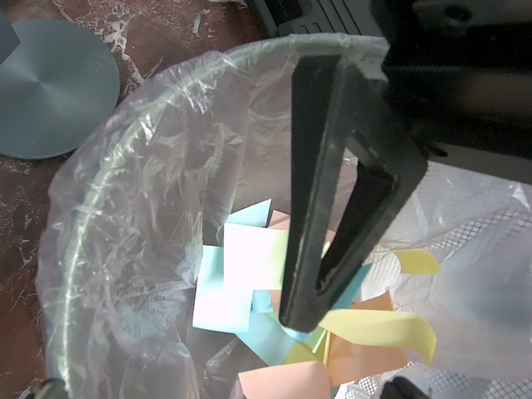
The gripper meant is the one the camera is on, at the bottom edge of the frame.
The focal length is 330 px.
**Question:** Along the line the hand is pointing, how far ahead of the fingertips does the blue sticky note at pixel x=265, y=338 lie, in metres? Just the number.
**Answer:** 0.148

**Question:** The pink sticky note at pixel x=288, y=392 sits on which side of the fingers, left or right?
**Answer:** right

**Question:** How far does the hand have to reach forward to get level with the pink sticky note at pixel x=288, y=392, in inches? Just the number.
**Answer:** 4.2

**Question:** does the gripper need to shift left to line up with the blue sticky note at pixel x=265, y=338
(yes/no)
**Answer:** No

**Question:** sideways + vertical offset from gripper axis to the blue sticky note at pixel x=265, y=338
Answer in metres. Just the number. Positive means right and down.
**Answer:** 0.037, 0.142

